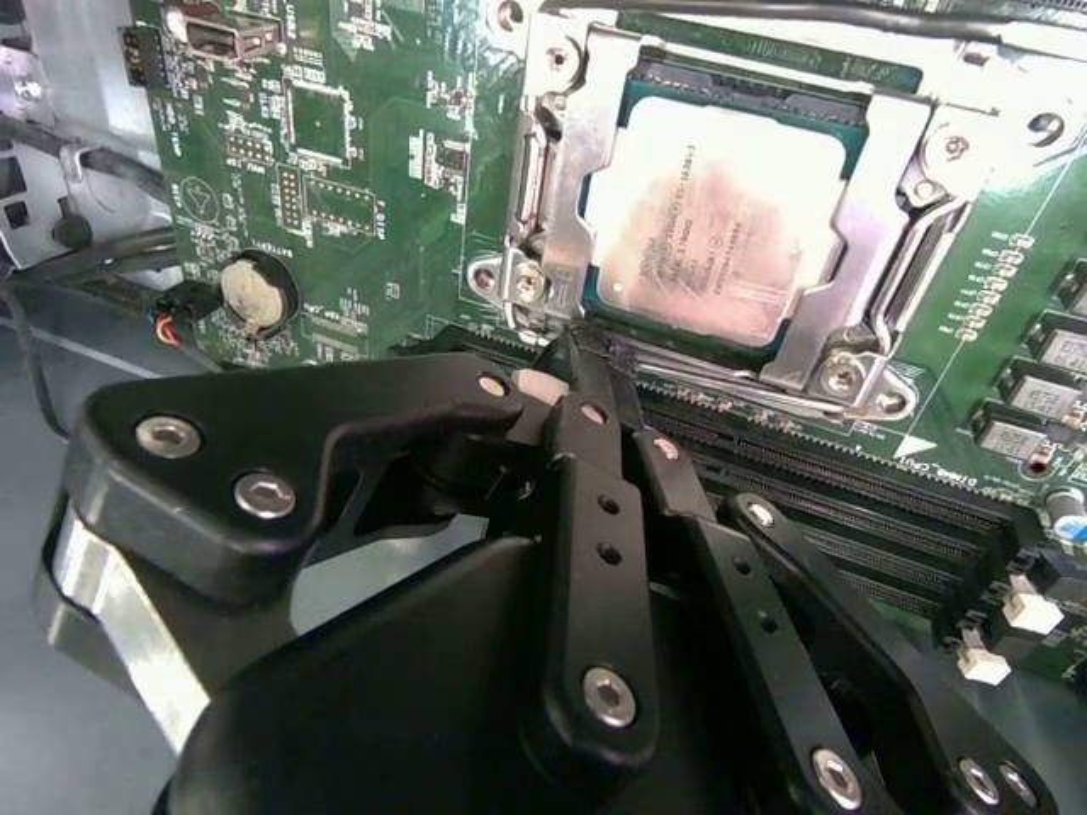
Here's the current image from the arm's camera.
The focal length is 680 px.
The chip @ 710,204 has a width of 4.9 centimetres.
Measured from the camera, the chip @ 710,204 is 12.6 centimetres away.
